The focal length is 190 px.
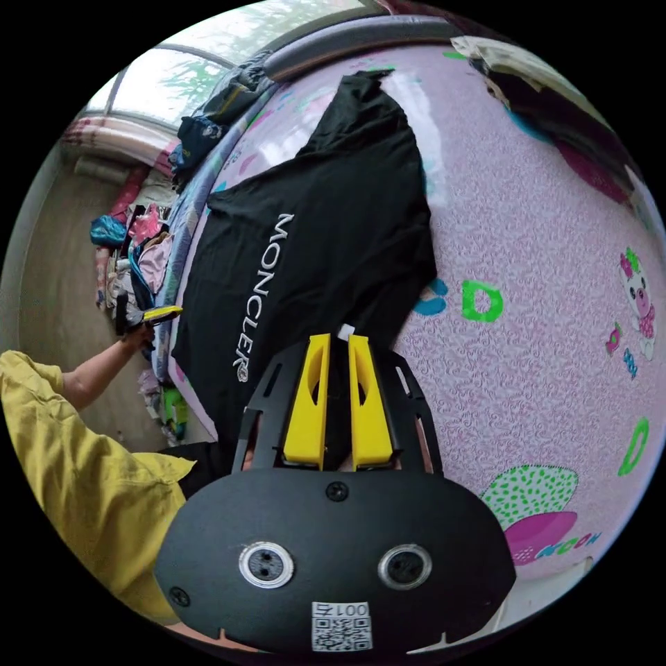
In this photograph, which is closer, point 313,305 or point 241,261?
point 313,305

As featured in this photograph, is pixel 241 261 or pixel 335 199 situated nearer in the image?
pixel 335 199

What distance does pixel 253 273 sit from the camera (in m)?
0.322

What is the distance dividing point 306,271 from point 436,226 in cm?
17.6

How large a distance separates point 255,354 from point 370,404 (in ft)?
0.863

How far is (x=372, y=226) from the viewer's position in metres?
0.215

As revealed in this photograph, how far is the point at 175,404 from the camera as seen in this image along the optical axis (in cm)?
195.7

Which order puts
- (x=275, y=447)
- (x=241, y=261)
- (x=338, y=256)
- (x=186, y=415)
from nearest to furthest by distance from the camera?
(x=275, y=447)
(x=338, y=256)
(x=241, y=261)
(x=186, y=415)

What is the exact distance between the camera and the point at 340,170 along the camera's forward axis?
0.795 feet

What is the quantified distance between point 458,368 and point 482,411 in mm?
51

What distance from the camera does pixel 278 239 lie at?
0.961 feet

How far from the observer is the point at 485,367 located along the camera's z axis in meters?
0.154

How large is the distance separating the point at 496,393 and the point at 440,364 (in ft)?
0.214

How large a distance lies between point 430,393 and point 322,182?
342mm

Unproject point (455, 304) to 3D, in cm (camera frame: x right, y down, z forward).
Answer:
(12.0, -3.7, 17.3)

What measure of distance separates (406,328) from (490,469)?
0.183 m

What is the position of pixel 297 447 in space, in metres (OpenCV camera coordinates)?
(-0.013, 0.037, 0.061)

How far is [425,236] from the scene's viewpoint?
0.179 meters

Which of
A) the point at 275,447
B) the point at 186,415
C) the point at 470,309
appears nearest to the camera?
the point at 275,447

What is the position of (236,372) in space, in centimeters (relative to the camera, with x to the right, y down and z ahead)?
(-18.7, 5.9, 33.6)

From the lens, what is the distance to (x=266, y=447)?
0.197 feet

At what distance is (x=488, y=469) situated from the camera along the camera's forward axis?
0.140 meters

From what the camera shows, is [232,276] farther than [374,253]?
Yes
